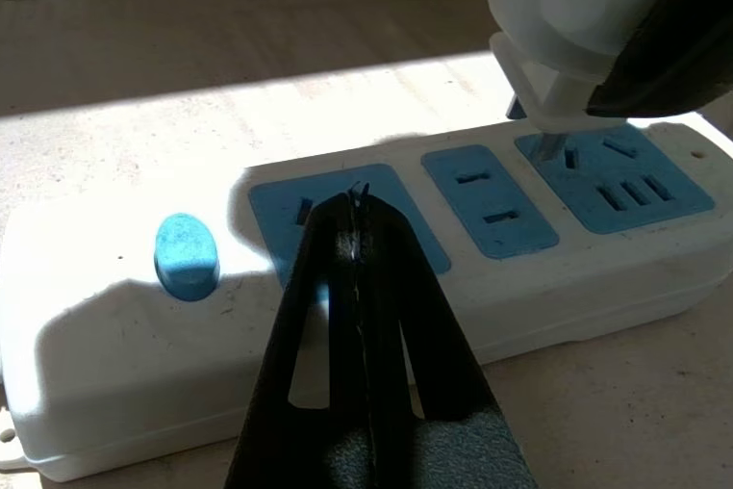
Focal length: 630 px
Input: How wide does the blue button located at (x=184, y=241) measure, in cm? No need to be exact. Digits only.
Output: 1
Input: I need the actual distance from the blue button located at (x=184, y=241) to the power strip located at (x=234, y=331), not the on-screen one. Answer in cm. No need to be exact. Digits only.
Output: 2
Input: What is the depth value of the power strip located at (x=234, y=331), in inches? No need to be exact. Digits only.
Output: 4
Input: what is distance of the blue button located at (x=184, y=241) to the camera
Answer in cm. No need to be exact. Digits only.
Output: 11
